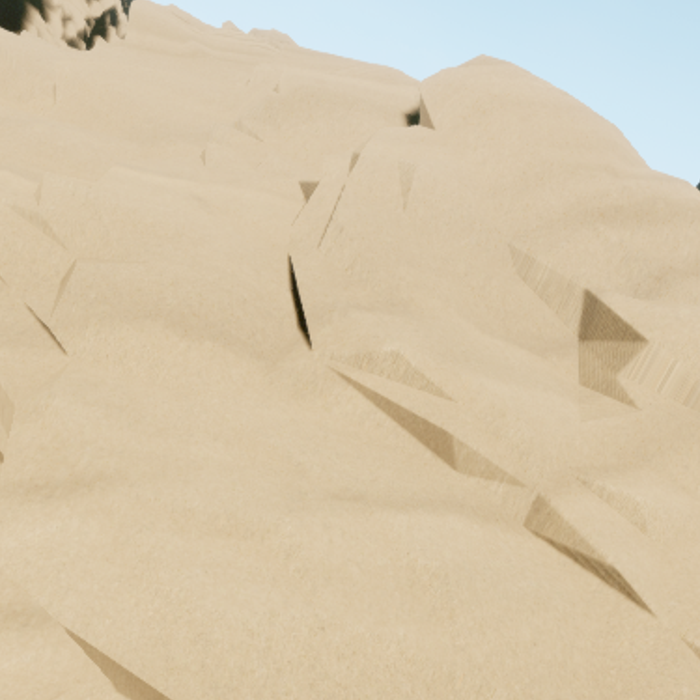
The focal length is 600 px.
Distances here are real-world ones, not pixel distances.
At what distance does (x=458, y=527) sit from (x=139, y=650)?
1.46 meters

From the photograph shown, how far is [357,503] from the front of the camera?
8.88 feet

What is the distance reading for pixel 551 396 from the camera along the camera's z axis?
3.46 meters

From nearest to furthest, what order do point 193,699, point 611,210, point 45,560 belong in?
point 193,699, point 45,560, point 611,210

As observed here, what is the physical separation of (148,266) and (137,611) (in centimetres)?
184

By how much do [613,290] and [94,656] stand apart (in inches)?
140

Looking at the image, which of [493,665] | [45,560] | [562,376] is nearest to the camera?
[45,560]

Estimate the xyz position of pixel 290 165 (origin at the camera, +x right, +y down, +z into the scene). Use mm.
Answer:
(-487, -1488, 4731)

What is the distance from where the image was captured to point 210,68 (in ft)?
21.7

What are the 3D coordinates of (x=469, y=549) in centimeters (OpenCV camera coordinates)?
(53, 89, 273)

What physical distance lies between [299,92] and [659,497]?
434cm

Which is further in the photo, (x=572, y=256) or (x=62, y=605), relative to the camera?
(x=572, y=256)

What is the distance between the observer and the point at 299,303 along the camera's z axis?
3.68 meters

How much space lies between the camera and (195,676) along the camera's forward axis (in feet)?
6.60

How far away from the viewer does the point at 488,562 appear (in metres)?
2.71

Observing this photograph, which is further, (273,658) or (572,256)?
(572,256)

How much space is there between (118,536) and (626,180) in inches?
158

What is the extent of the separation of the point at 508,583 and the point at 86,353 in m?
2.24

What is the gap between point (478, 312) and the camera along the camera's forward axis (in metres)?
3.86

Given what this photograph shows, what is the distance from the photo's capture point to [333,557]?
2469 millimetres

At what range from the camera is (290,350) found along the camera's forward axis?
11.0 feet

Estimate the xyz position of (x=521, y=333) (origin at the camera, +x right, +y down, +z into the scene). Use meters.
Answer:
(1.10, -0.12, 3.93)

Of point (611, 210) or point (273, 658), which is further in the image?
point (611, 210)
